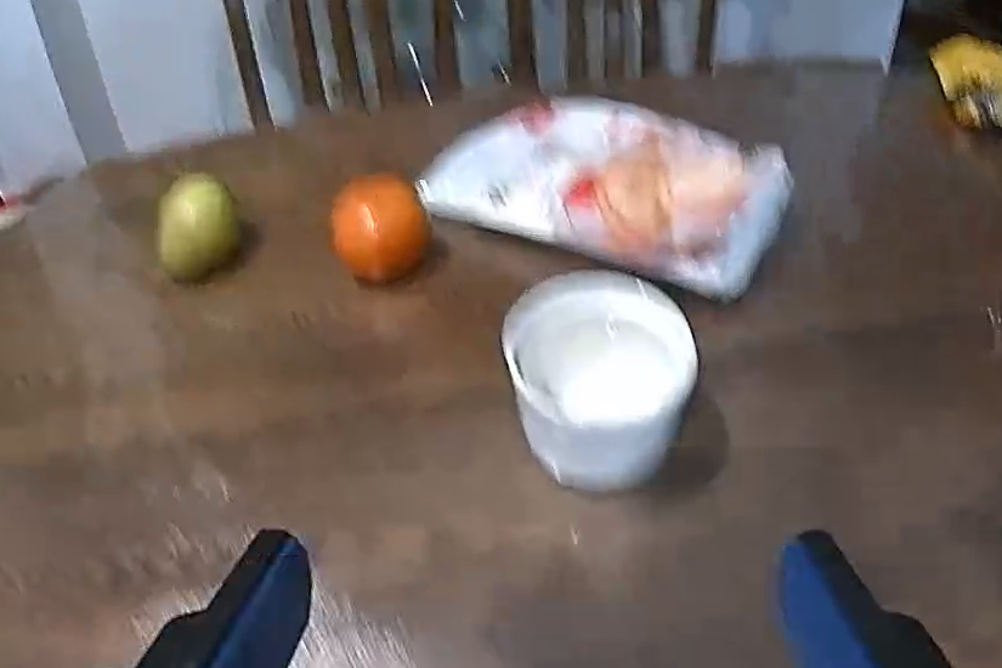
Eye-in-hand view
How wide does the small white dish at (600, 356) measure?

3.2 inches.

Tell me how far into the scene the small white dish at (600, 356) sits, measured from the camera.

14.0 inches.

